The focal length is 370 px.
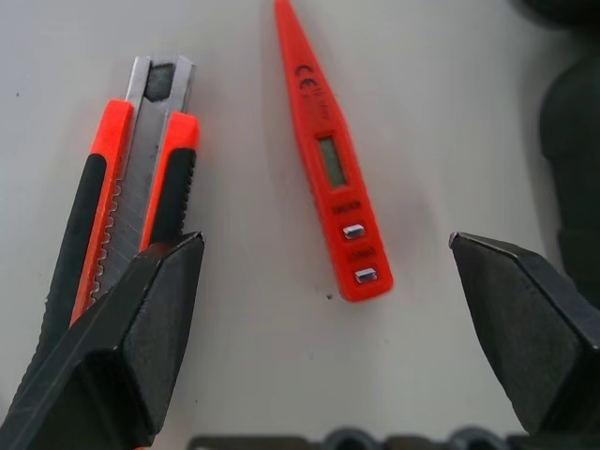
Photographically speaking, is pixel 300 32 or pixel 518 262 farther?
pixel 300 32

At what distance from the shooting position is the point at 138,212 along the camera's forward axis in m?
0.12

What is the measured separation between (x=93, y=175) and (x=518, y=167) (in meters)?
0.14

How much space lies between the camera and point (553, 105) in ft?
0.42

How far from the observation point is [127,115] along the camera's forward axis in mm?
115

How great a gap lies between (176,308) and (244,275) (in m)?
0.04

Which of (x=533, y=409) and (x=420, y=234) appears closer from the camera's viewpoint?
(x=533, y=409)

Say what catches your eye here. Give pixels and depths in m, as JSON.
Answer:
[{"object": "utility knife", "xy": [131, 187], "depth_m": 0.117}]

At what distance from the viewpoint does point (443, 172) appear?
0.13 metres

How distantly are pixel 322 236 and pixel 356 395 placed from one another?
5.4cm

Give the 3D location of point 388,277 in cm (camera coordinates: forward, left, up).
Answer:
(11.6, -2.8, -1.6)

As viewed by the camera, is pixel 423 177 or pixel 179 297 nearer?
pixel 179 297

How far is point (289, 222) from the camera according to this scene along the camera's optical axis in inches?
4.95

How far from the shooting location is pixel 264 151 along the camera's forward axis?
12.7cm

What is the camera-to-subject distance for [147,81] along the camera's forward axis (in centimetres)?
12.3

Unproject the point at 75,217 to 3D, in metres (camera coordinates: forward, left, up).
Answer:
(0.106, 0.065, 0.003)

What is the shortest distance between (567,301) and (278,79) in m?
0.11

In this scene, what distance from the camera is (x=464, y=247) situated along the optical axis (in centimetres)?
9.7
